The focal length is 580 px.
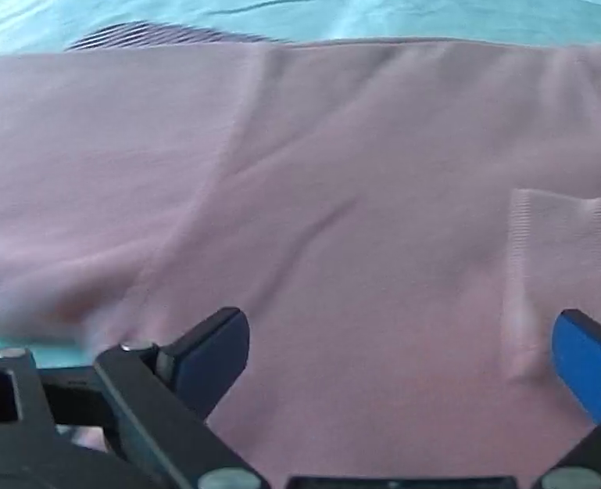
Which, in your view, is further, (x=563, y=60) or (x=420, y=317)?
(x=563, y=60)

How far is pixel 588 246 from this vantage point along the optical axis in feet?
0.689

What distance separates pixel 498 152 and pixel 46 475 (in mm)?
236

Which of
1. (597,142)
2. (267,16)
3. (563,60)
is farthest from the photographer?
(267,16)

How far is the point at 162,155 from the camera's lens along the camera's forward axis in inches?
10.00

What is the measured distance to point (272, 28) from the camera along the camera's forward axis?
32.4cm

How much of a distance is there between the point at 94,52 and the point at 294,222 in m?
0.175

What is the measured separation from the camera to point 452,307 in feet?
0.678

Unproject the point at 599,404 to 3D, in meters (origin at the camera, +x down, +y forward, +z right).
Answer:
(0.035, 0.107, 0.061)

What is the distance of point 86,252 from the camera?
219 mm

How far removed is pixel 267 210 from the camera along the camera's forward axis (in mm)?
233

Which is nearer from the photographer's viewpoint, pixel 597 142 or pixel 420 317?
pixel 420 317

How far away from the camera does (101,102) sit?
281mm

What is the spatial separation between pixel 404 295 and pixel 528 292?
0.047 metres

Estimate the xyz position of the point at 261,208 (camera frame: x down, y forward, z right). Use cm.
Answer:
(-1.4, 23.3, -1.6)

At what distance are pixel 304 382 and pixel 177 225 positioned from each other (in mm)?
81

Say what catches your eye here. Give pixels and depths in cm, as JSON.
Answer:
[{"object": "pink long-sleeved sweater", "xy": [355, 197], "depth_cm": 23.8}, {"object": "ribbed cuff", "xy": [574, 252], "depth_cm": 21.0}]

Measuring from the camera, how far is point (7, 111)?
0.918 feet
